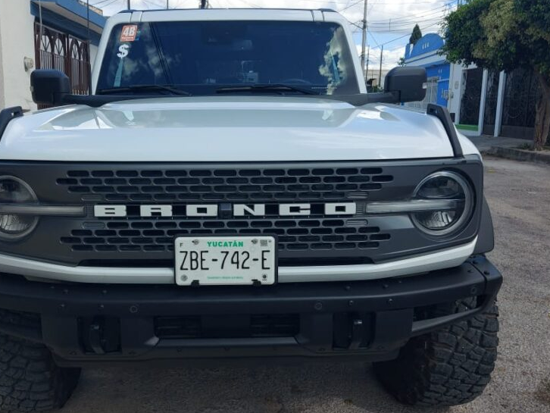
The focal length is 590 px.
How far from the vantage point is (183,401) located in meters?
2.72

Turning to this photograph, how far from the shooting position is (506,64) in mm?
15301

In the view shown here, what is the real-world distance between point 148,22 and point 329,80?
1.17 meters

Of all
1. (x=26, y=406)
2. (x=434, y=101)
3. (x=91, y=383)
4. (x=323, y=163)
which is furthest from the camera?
(x=434, y=101)

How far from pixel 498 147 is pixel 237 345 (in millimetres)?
15967

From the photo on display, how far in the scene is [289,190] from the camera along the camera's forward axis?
2.02m

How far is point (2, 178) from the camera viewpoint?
1.98m

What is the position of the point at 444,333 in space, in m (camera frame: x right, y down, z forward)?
(0.66, 0.50, 2.38)

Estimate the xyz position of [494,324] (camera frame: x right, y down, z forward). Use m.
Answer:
(0.87, 0.47, 2.44)

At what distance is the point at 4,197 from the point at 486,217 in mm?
1780

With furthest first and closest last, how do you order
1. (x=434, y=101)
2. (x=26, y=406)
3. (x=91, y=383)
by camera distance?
1. (x=434, y=101)
2. (x=91, y=383)
3. (x=26, y=406)

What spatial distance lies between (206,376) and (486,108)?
2182cm

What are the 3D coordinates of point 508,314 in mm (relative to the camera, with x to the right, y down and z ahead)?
(1493, 689, 3920)

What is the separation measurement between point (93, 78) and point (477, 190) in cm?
228

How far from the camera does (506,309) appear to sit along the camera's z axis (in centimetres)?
400

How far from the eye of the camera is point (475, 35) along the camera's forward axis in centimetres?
1594

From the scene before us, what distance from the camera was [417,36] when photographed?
5693 centimetres

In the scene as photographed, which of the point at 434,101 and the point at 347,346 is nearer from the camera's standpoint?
the point at 347,346

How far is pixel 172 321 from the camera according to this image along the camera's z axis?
2.07 meters

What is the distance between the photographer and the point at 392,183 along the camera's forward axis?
2068 mm

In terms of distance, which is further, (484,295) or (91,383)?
(91,383)

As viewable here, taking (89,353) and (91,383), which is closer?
(89,353)

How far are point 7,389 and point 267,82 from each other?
2059mm
